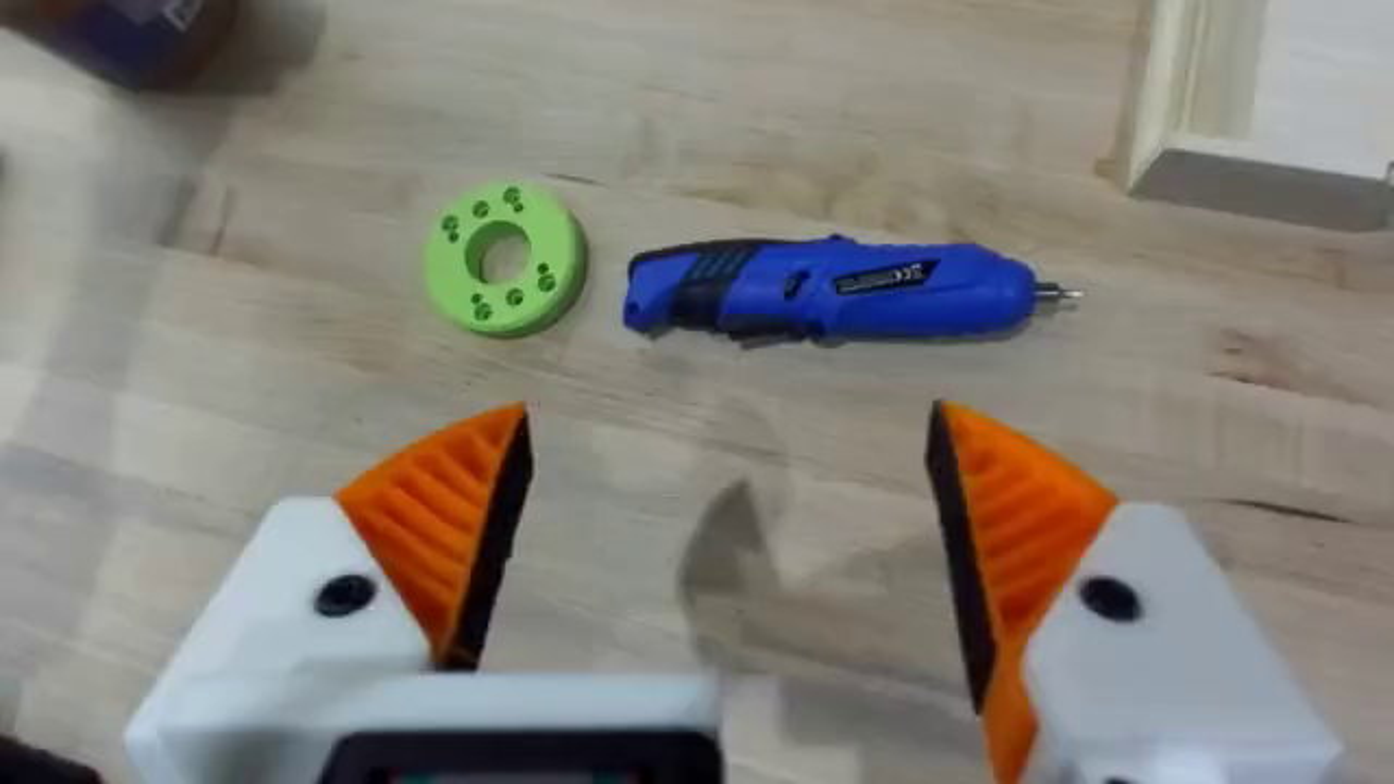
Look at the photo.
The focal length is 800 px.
The longest side of the blue screwdriver at x=828, y=288 is approximately 22.0 centimetres.
Of the flat green disc at x=504, y=260 and the pale wooden box at x=1264, y=90, the camera is closer to the pale wooden box.
As the crow flies, the flat green disc at x=504, y=260 to the pale wooden box at x=1264, y=90 is 39.1 centimetres.
